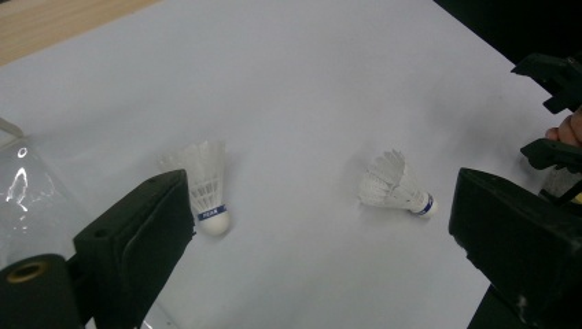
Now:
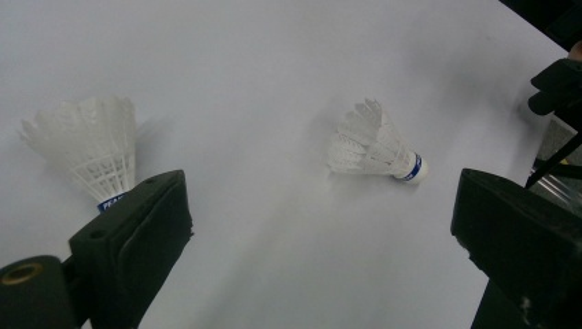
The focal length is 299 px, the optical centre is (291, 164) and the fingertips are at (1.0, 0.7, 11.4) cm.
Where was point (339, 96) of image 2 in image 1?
[371, 143]
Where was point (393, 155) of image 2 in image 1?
[410, 195]
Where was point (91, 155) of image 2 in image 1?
[196, 181]
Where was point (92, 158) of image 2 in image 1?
[199, 182]
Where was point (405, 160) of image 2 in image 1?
[420, 199]
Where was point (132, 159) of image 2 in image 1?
[221, 184]
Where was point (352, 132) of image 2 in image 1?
[379, 172]
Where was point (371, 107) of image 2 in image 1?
[396, 155]
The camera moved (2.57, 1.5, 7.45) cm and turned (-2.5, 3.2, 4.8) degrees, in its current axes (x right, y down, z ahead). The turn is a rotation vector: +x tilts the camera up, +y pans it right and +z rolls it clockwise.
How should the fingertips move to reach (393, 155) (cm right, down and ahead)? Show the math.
Match in image 1: (410, 195)
Lens distortion: small
Without the rotation = (410, 195) rotated by (2.5, -3.2, -4.8) degrees = (392, 172)
Disparity in y = 172 − 155 = 17 px
Pixels from centre = 172 − 164 = 8 px
Depth = (focal length × move down − pixels from centre × move ahead) / disparity = (299 × 1.5 − 8 × 7.45) / 17 = (448.5 − 59.6) / 17 = 388.9 / 17 = 22.9 cm
Right of the camera = (x − centre x) × depth / focal length = (393 − 291) × 22.9 / 299 = 7.8 cm
Down from the camera = (y − centre y) × depth / focal length = (155 − 164) × 22.9 / 299 = -0.7 cm
From the fingertips = (right, down, depth) − fingertips = (7.8, -0.7, 22.9) − (1.0, 0.7, 11.4) = (6.8, -1.4, 11.5) cm
Would closing now pinch that exact spot? no
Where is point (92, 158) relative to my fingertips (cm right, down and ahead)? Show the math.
Match in image 1: (199, 182)
Lens distortion: small
Without the rotation = (199, 182) rotated by (2.5, -3.2, -4.8) degrees = (182, 178)
Disparity in x = 182 − 92 = 90 px
Pixels from centre = 182 − 291 = -109 px
Depth = (focal length × move right − pixels from centre × move ahead) / disparity = (299 × 2.57 − (-109) × 7.45) / 90 = (768.43 − (-812.05)) / 90 = 1580.48 / 90 = 17.6 cm
Right of the camera = (x − centre x) × depth / focal length = (92 − 291) × 17.6 / 299 = -11.7 cm
Down from the camera = (y − centre y) × depth / focal length = (158 − 164) × 17.6 / 299 = -0.4 cm
From the fingertips = (right, down, depth) − fingertips = (-11.7, -0.4, 17.6) − (1.0, 0.7, 11.4) = (-12.7, -1.1, 6.2) cm
Would closing now pinch that exact spot? no
